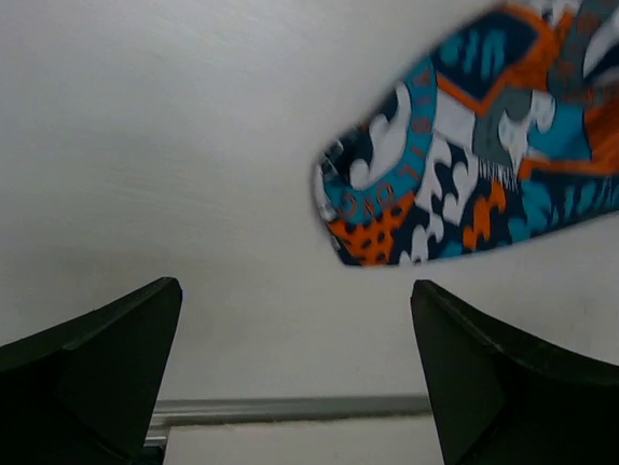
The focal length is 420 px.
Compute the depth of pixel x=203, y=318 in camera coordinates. approximately 38.4 centimeters
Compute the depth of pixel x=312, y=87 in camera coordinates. approximately 35.5 centimeters
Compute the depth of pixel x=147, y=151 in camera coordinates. approximately 32.7 centimeters
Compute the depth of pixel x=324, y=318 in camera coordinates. approximately 42.8 centimeters
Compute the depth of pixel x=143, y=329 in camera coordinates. approximately 12.1 centimeters
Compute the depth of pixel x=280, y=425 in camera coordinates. approximately 44.5 centimeters
